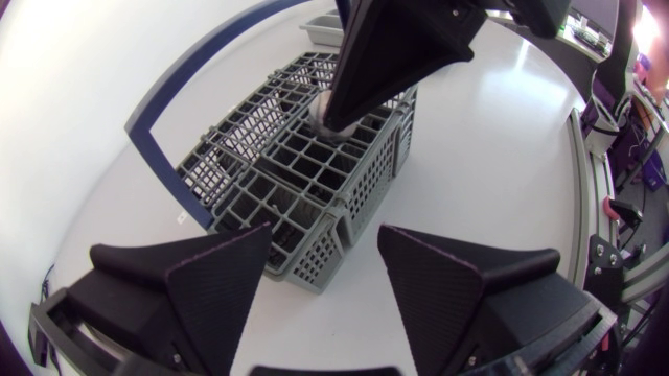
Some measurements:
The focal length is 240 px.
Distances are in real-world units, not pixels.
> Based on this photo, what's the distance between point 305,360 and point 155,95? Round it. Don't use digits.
ten inches
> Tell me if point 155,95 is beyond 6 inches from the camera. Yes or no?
no
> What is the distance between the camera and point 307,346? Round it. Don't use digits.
seven inches
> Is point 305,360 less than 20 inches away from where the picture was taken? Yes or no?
yes
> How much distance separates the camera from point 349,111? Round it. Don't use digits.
four inches
